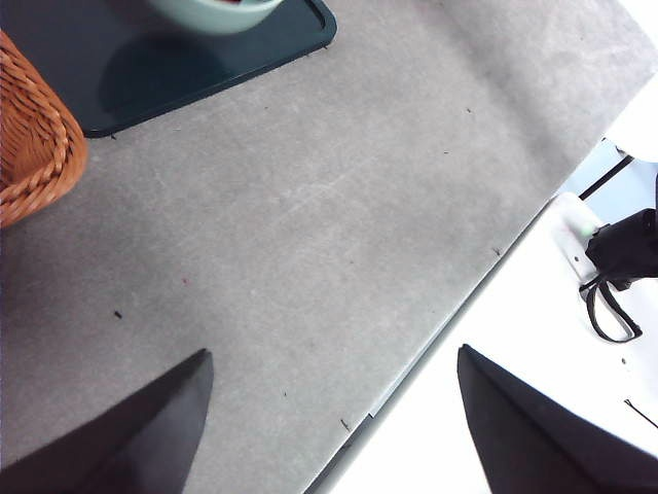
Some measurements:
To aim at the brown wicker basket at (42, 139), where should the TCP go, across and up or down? Go 15.3 cm to the left and 3.8 cm up.
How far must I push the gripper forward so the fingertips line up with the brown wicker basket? 14.2 cm from the fingertips.
